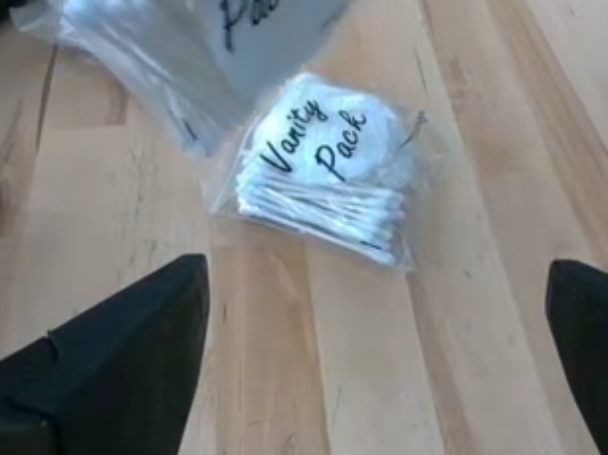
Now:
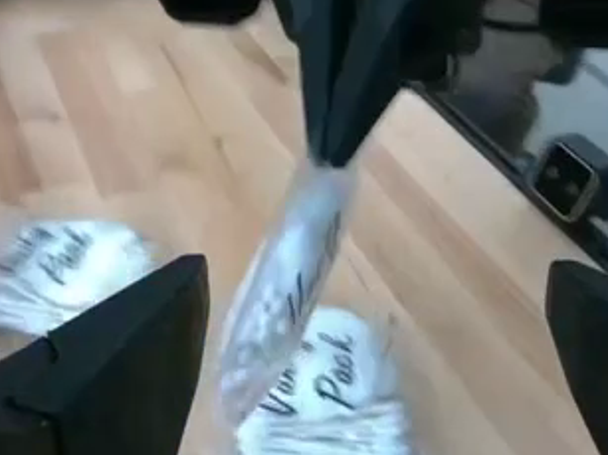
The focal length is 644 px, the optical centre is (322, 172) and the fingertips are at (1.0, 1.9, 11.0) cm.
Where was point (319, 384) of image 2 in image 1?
[320, 152]
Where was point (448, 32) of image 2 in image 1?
out of view
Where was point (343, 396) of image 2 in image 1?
[337, 168]
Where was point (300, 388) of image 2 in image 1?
[301, 151]
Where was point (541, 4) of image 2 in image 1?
out of view
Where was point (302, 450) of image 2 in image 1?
[286, 205]
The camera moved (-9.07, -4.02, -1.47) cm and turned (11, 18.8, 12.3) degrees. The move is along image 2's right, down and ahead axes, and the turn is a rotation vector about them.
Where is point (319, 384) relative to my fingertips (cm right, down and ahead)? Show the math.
Match in image 1: (320, 152)
Lens distortion: small
Corrected for the turn = (320, 152) rotated by (-11, -18.8, -12.3) degrees = (109, 304)
Shift in x = 109 - 319 = -210 px
Pixels from centre = 109 - 322 = -213 px
Depth = (focal length × move right - pixels from centre × move ahead) / shift = (644 × (-9.07) - (-213) × (-1.47)) / (-210) = (-5841.08 - 313.11) / (-210) = -6154.19 / (-210) = 29.3 cm
Right of the camera = (x - centre x) × depth / focal length = (319 - 322) × 29.3 / 644 = -0.1 cm
Down from the camera = (y - centre y) × depth / focal length = (384 - 172) × 29.3 / 644 = 9.6 cm
Offset = (right, down, depth) - fingertips = (-0.1, 9.6, 29.3) - (1.0, 1.9, 11.0) = (-1.1, 7.7, 18.3) cm
Between the fingers? no
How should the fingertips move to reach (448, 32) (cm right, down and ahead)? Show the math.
Match in image 1: out of view, so can't triangulate
Depth by eye ≈ 21.6 cm
Right of the camera = (x - centre x) × depth / focal length = (448 - 322) × 21.6 / 644 = 4.2 cm
Down from the camera = (y - centre y) × depth / focal length = (32 - 172) × 21.6 / 644 = -4.7 cm
Offset = (right, down, depth) - fingertips = (4.2, -4.7, 21.6) - (1.0, 1.9, 11.0) = (3.2, -6.6, 10.6) cm
Between the fingers? no
